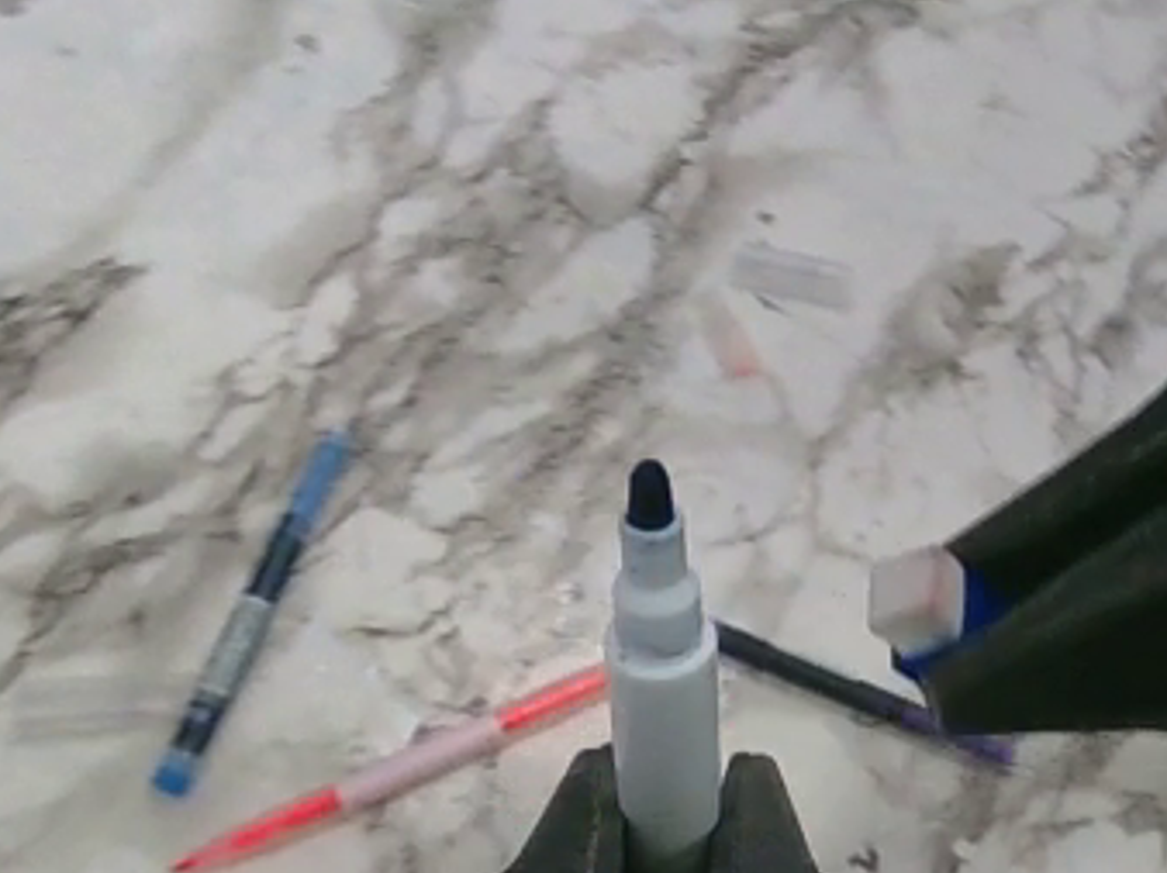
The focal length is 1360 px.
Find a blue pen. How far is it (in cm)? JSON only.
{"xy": [246, 622], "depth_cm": 37.4}
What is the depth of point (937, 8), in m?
0.548
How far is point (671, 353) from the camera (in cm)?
45.5
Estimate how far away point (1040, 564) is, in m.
0.177
